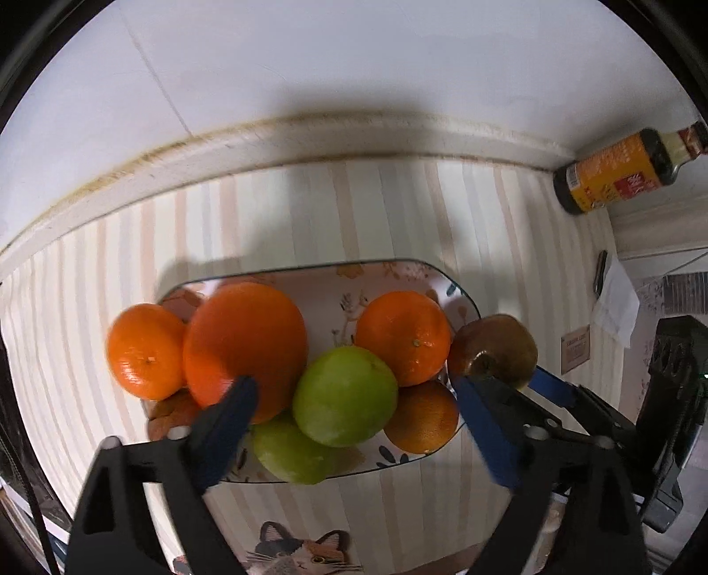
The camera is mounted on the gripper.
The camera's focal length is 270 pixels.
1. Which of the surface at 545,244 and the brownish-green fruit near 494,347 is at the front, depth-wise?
The brownish-green fruit near 494,347.
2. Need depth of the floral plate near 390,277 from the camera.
7.7 inches.
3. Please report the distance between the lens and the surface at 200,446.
2.5 inches.
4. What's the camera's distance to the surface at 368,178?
8.6 inches.
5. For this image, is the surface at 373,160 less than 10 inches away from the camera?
Yes.
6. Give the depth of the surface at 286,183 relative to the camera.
8.1 inches.
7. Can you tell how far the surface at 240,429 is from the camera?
3.5 inches.
